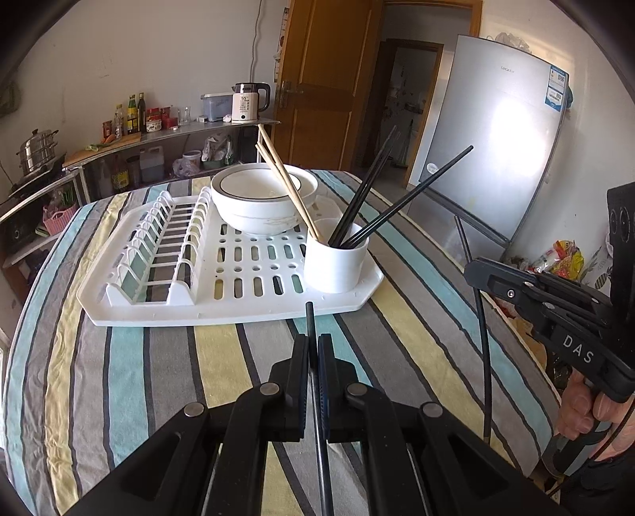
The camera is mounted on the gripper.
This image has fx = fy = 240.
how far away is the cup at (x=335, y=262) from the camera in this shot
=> 24.9 cm
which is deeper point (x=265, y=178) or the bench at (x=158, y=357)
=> point (x=265, y=178)
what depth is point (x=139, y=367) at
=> 17.9 cm
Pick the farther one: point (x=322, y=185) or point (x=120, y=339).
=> point (x=322, y=185)
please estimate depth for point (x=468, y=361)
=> 24.1 cm
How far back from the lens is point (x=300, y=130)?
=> 140.8 cm
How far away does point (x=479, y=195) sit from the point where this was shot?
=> 75.3 cm
